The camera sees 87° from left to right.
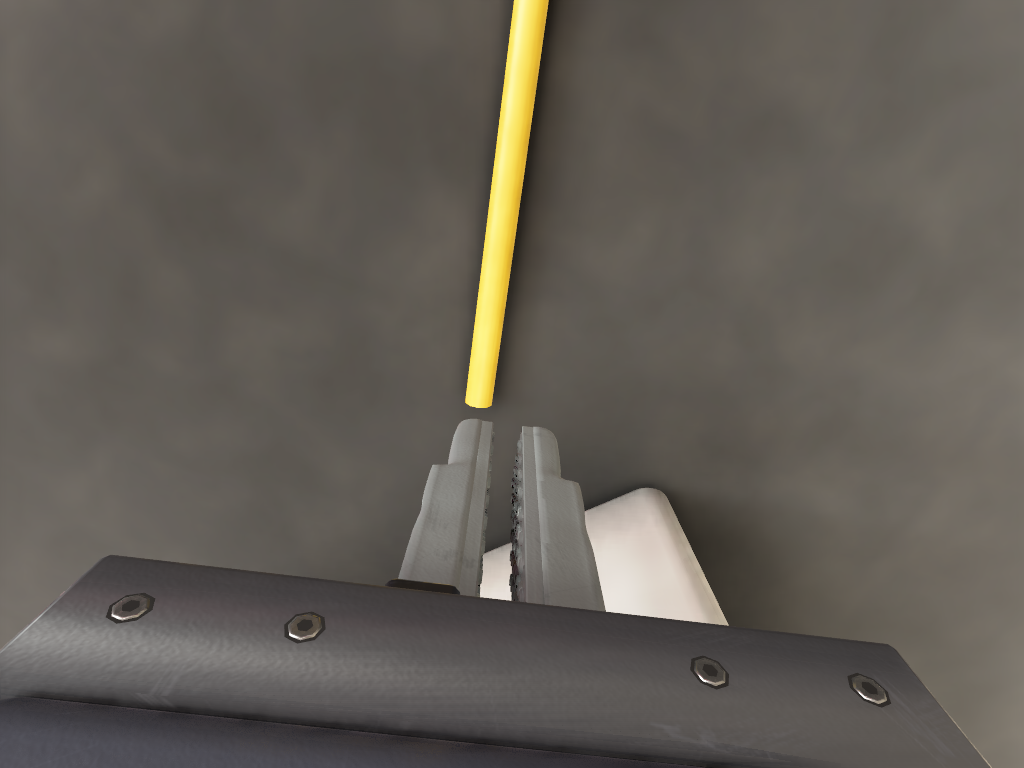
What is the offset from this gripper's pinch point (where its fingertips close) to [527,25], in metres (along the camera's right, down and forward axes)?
(0.008, -0.140, 0.016)

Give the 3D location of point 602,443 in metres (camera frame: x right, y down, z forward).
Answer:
(0.042, 0.027, 0.247)

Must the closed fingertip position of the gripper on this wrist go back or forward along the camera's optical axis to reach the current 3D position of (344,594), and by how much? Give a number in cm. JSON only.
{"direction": "back", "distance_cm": 9.2}

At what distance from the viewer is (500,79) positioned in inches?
7.66

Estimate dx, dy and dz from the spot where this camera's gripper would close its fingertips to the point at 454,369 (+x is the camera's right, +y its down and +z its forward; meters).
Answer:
(-0.023, -0.027, 0.072)

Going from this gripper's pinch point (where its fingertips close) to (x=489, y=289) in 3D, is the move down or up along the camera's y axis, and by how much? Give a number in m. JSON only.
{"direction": "up", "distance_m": 0.058}

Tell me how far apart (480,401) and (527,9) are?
142 millimetres

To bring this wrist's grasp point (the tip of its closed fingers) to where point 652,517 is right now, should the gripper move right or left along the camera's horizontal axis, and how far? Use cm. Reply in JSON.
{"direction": "right", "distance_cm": 6.3}

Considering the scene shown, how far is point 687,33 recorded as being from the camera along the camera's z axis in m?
0.19

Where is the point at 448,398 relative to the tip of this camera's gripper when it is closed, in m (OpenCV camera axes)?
(-0.026, -0.014, 0.077)

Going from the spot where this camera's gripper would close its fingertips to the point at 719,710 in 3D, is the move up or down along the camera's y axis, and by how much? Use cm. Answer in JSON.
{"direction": "down", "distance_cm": 1.7}

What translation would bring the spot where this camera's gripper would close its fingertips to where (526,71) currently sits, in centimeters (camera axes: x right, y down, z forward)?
(0.8, -12.8, 2.1)

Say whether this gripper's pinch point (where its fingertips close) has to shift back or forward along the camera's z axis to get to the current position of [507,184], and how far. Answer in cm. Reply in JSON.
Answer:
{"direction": "forward", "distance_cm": 3.3}

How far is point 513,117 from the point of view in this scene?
0.19 m

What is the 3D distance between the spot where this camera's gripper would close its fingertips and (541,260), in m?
0.09

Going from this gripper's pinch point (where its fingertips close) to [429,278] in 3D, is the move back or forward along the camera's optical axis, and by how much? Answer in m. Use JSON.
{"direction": "forward", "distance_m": 0.058}

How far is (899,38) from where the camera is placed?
7.46 inches

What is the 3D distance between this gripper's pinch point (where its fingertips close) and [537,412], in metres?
0.08
